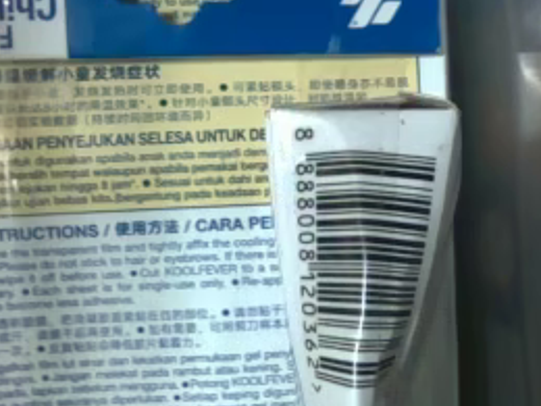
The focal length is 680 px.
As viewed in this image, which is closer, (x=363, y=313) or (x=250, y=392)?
(x=363, y=313)

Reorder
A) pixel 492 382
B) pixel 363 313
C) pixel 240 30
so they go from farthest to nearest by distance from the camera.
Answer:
1. pixel 492 382
2. pixel 240 30
3. pixel 363 313

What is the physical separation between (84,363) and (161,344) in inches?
0.58

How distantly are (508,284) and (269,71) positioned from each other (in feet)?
0.26

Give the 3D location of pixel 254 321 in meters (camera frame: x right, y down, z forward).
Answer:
(-0.003, 0.022, 0.127)

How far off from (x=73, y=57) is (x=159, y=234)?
0.116ft

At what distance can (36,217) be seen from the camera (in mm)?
130

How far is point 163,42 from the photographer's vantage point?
128 mm

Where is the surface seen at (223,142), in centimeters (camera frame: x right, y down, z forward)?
(-0.8, -1.1, 12.7)

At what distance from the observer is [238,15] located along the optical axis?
0.13 meters

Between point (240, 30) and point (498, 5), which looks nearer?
point (240, 30)

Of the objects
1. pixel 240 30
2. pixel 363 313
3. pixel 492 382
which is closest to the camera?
pixel 363 313

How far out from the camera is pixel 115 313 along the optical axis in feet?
0.42

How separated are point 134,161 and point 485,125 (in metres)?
0.08

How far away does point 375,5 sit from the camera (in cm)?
12.6

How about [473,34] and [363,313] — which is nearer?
[363,313]

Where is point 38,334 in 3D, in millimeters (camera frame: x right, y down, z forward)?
(-43, 25, 130)

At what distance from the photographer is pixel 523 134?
0.521 ft

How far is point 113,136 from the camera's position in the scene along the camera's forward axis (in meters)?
0.13

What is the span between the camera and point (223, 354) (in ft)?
0.42

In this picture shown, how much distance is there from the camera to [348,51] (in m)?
0.13
